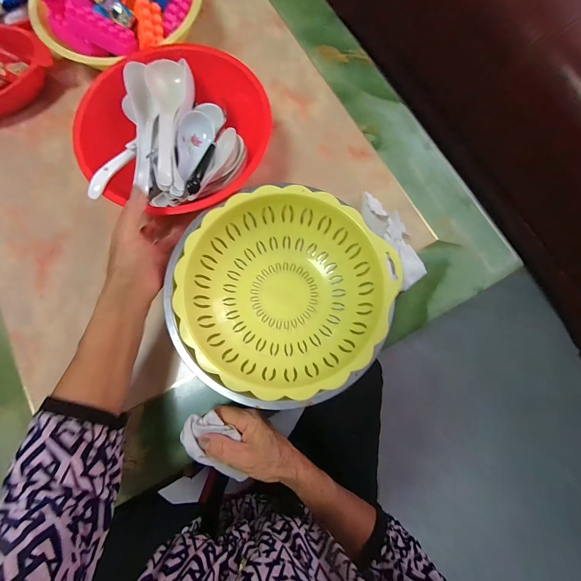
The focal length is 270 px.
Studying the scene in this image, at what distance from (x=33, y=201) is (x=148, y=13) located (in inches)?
12.64

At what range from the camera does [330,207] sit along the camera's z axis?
34.6 centimetres

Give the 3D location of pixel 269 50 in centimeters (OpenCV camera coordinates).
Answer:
(-3.6, -41.5, 47.9)

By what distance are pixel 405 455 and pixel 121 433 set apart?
1358 mm

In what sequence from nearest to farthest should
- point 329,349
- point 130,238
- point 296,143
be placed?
1. point 130,238
2. point 329,349
3. point 296,143

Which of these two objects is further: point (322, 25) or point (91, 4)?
point (322, 25)

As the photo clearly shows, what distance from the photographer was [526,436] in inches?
39.24

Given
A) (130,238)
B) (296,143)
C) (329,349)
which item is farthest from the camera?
(296,143)

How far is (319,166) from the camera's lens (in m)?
0.435

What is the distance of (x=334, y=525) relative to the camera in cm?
29.8

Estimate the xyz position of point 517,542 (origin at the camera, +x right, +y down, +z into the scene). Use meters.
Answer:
(0.830, 0.923, 0.988)

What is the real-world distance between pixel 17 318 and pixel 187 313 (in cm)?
26.4

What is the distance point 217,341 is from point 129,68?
38.5 cm

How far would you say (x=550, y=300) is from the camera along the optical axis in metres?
0.901

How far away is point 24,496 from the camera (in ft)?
0.730

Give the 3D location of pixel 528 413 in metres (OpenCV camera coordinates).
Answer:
(0.884, 0.460, 1.012)

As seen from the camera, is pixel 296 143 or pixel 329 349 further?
pixel 296 143

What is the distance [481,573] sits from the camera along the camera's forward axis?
3.345ft

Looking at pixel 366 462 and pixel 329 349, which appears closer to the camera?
pixel 329 349

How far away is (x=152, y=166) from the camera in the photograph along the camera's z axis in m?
0.343

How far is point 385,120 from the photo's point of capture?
0.443 metres

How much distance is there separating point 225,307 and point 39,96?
47.1 centimetres

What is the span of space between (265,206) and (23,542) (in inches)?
14.60
